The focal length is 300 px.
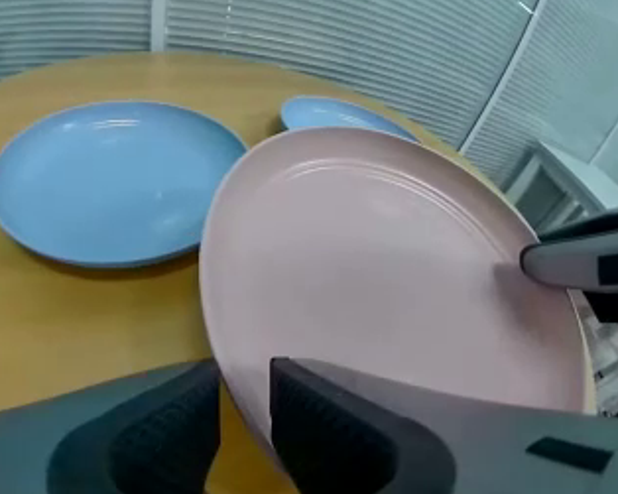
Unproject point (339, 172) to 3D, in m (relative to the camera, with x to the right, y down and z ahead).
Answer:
(0.021, -0.050, 0.200)

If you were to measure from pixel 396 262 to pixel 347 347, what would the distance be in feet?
0.208

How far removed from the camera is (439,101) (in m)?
0.936

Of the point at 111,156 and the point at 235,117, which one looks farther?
the point at 235,117

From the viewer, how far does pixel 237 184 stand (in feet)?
0.480

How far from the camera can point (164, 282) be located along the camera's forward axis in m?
0.204

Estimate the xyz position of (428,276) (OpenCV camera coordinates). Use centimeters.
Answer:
(7.5, 1.9, 18.8)

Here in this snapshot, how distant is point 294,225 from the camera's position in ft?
0.542

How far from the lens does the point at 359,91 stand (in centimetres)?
84.2

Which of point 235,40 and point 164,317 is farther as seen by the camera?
point 235,40

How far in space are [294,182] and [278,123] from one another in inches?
12.07

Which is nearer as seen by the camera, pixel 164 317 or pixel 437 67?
pixel 164 317

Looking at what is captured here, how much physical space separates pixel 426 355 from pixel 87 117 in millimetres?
388

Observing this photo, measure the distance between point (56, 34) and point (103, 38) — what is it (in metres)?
0.131

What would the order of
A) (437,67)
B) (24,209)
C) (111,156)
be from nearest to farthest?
(24,209)
(111,156)
(437,67)

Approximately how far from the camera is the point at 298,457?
3.45 inches

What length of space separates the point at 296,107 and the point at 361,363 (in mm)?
401

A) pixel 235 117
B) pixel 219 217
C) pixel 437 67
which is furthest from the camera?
pixel 437 67

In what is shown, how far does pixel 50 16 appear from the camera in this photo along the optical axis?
0.424 meters

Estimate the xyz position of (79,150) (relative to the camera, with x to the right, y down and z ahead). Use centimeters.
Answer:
(-23.9, -10.1, 24.5)

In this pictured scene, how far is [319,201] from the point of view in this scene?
0.182 metres

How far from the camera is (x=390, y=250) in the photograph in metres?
0.189

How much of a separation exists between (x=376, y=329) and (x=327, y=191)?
87 millimetres
